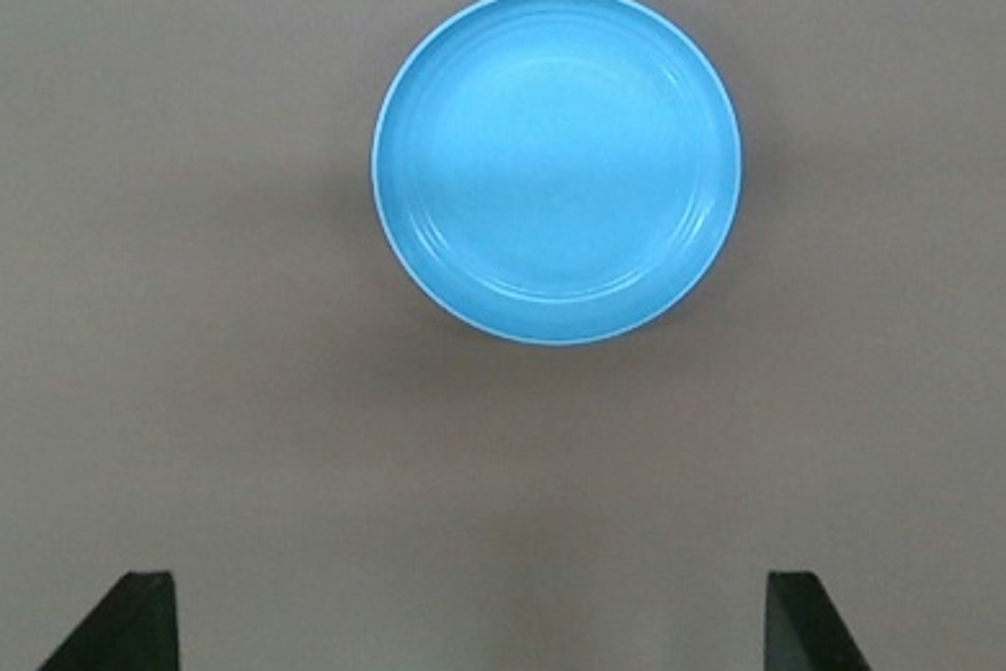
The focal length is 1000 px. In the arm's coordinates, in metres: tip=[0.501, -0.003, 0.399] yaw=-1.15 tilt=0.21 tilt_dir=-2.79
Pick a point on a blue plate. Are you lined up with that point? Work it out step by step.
Blue plate: pixel (555, 138)
Spot straight below the gripper: (526, 114)
Gap right in the image ≈ 0.016 m
Gap up in the image ≈ -0.013 m
Image right, in the arm's axes = (cos(yaw), sin(yaw)) = (cos(-1.15), sin(-1.15)) = (0.408, -0.913)
Image up, in the arm's axes = (-sin(yaw), cos(yaw)) = (0.913, 0.408)
Move = gap right * image right + gap up * image up = 0.016 * (0.408, -0.913) + (-0.013) * (0.913, 0.408) = (-0.005, -0.020) m
Target = tip + move = (0.501, -0.003) + (-0.005, -0.020) = (0.496, -0.023) m
Length of the move = sqrt((-0.005)^2 + (-0.020)^2) = 0.021 m
Lined up (within 0.02 m)? 0.021 >= 0.02, so no
